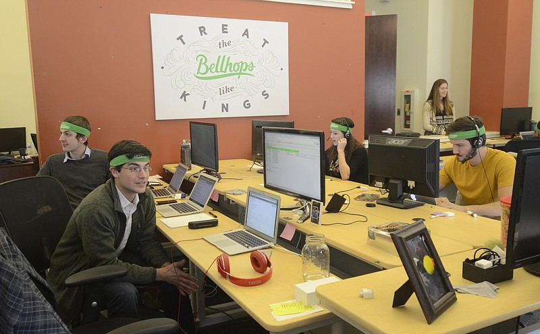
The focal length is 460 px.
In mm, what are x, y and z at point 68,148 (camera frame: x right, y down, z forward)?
(-1580, -148, 3623)

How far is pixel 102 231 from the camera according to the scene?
2287 millimetres

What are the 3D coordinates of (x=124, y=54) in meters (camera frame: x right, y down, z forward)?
(-1.39, -1.08, 4.41)

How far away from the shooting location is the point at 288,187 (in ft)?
8.52

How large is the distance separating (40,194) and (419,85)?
20.7 feet

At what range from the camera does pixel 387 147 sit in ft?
9.48

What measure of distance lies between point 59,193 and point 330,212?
5.00 feet

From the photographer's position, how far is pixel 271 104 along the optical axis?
16.9ft

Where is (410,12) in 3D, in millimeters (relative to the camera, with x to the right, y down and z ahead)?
(2250, -2484, 7422)

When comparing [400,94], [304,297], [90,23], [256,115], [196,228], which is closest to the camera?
[304,297]

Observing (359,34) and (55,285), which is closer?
(55,285)

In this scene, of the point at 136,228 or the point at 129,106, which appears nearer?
the point at 136,228

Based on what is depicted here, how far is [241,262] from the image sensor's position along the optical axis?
208 centimetres

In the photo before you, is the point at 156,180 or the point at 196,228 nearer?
the point at 196,228

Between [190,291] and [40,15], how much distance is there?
3.02 metres

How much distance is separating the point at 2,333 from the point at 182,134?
378 cm

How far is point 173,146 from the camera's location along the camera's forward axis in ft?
15.5

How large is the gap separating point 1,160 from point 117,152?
2782 millimetres

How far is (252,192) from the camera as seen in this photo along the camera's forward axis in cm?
250

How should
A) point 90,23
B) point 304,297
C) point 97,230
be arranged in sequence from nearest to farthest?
point 304,297 → point 97,230 → point 90,23

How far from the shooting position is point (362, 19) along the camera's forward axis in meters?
5.60

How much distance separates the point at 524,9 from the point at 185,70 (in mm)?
5469

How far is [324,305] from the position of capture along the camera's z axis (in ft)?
5.23
